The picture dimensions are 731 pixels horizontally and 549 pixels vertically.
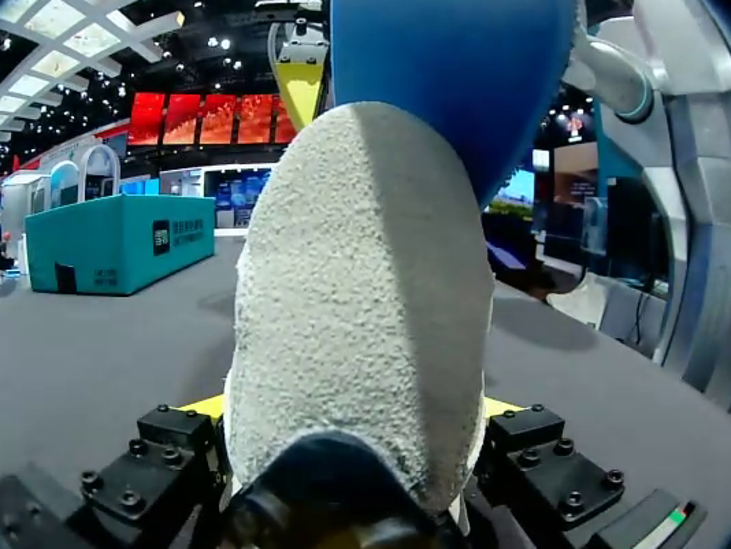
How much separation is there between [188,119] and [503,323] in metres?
6.160

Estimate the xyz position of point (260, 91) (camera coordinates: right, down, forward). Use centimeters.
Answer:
(-197.9, -354.7, 449.1)

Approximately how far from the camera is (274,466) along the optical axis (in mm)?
46

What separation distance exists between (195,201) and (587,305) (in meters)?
2.169

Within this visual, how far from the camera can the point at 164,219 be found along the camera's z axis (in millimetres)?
395

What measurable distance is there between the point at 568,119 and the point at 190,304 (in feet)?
19.016

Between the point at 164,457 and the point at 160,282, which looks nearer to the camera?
the point at 164,457

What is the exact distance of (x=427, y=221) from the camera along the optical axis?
0.183ft

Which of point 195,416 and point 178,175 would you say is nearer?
point 195,416

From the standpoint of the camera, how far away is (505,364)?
203mm

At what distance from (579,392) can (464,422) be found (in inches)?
7.03

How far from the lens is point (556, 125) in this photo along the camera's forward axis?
395.1 centimetres

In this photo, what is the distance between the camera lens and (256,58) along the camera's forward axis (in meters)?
4.019

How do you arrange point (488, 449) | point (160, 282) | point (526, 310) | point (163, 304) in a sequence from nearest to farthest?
point (488, 449) → point (163, 304) → point (526, 310) → point (160, 282)

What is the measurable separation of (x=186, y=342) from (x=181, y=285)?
215 mm

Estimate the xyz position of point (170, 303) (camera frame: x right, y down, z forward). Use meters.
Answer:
(-0.240, 0.032, 0.297)

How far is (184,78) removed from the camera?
12.473 feet

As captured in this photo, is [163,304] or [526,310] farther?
[526,310]

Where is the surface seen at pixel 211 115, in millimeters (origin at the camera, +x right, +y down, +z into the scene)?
(-2919, -3091, 4380)

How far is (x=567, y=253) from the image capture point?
4.022 m

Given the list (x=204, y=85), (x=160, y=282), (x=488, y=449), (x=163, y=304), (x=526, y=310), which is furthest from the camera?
(x=204, y=85)

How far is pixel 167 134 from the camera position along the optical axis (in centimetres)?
420.5

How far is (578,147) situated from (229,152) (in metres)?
6.222
